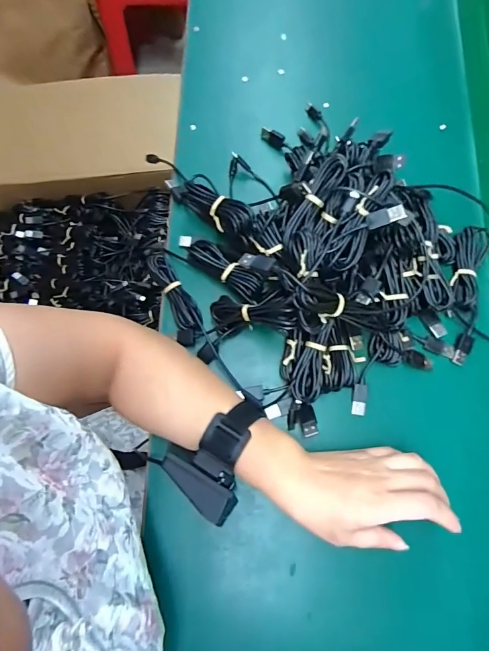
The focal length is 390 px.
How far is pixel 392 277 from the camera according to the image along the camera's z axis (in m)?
0.38

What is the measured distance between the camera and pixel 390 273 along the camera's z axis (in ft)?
1.24

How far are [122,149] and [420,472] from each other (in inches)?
27.88

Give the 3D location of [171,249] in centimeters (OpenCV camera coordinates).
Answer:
(-7.9, -8.2, 42.3)

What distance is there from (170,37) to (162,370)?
4.919ft

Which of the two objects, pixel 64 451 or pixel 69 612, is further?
pixel 64 451

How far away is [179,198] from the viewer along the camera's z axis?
0.43m

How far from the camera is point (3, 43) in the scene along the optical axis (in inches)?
39.72

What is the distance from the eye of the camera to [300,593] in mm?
347

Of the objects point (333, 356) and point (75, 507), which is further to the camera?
point (333, 356)

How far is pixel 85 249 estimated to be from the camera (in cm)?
72.7

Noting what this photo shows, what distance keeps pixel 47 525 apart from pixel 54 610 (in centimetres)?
4.4

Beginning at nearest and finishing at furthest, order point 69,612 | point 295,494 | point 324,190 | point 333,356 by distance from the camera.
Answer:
point 69,612 < point 295,494 < point 324,190 < point 333,356

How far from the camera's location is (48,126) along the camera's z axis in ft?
2.44

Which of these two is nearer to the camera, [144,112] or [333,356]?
[333,356]

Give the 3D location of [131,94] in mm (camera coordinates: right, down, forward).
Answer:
(-208, -426, 717)

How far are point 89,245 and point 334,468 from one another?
0.61 meters

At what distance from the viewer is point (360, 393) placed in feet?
1.25

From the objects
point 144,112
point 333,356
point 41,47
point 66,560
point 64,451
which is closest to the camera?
point 66,560

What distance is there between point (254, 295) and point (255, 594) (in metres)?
0.27

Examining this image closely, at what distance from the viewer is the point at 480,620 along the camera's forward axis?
13.63 inches

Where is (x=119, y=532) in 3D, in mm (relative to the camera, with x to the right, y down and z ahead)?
(-91, 151, 284)

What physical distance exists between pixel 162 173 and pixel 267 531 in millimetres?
637
